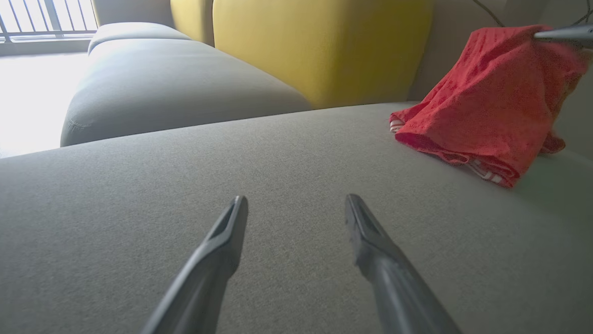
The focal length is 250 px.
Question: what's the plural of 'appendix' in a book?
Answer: appendices (or appendixes)

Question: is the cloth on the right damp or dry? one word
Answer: Unknown

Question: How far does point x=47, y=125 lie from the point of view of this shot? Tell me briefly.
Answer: Somewhere near 1114 millimeters.

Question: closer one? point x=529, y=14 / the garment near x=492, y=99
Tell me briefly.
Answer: The garment near x=492, y=99 is nearer the lens.

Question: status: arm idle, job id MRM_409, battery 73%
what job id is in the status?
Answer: MRM_409

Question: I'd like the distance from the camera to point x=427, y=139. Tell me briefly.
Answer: About 324 millimeters from the camera.

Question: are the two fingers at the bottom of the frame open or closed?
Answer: They're open, with a clear gap between the tips.

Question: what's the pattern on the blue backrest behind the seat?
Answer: The backrest isn't blue, it's yellow and looks plain.

